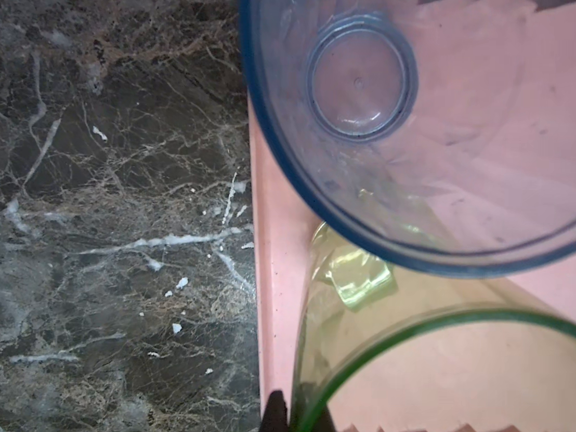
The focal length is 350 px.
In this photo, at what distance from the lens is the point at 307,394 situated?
0.08 meters

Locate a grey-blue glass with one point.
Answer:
[508, 84]

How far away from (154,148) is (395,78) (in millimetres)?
141

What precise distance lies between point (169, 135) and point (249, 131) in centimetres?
4.9

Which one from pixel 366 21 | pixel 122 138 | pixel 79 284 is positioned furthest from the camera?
pixel 79 284

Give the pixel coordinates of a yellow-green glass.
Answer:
(480, 420)

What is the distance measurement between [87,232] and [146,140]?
6.7cm

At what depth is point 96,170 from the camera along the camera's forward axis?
208mm

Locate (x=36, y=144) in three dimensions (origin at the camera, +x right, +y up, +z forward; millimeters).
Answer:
(-146, 39, 205)

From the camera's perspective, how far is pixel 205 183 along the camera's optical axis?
20.9cm

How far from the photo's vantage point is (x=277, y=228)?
210 millimetres

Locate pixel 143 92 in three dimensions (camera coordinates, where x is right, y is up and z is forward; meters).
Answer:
(-0.081, 0.065, 0.196)

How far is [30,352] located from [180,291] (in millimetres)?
114

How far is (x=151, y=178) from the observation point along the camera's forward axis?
8.22 inches

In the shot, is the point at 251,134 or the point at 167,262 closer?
the point at 251,134

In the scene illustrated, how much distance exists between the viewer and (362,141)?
19.6cm

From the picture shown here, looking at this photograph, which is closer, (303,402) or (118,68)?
(303,402)

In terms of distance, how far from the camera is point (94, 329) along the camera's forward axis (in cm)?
23.6

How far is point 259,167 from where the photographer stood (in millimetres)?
197
